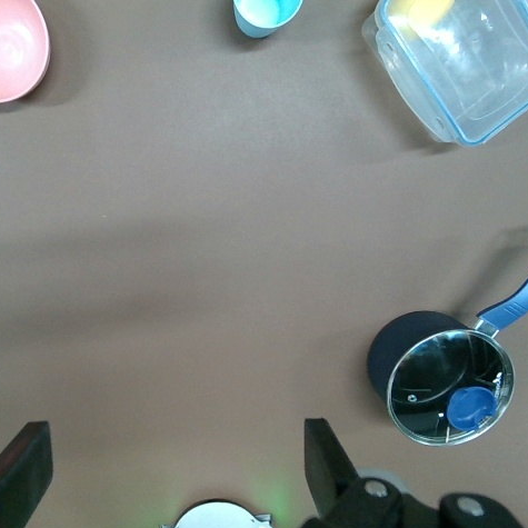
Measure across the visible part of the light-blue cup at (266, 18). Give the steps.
Actual size ≈ 6.4 cm
Edge pixels: (236, 18), (291, 18)
Size in the image = 291 − 236 = 55 px
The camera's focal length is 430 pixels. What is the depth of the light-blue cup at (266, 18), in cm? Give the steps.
Depth = focal length × actual size / size in the image = 430 × 6.4 / 55 = 50.0 cm
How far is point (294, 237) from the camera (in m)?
0.598
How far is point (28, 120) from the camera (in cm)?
55.4
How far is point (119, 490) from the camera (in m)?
0.702
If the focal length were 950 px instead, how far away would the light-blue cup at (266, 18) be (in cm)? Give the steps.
Depth = focal length × actual size / size in the image = 950 × 6.4 / 55 = 110.5 cm
